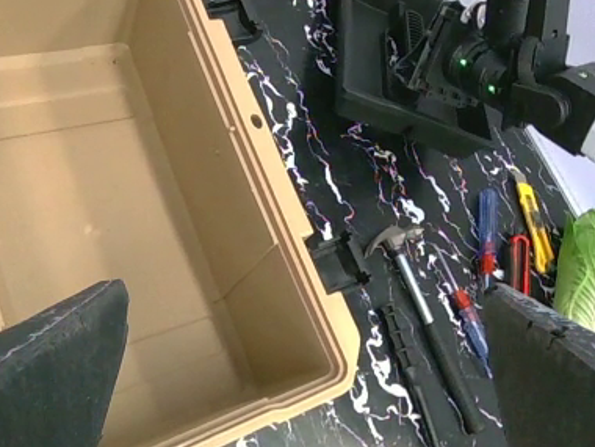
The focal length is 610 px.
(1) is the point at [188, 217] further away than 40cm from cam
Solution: Yes.
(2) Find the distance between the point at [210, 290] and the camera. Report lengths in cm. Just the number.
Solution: 60.7
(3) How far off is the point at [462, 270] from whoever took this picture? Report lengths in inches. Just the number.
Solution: 29.4
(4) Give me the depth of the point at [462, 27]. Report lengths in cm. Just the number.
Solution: 63.3
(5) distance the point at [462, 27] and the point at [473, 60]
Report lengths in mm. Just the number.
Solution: 52
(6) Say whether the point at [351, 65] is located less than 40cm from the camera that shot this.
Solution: No.
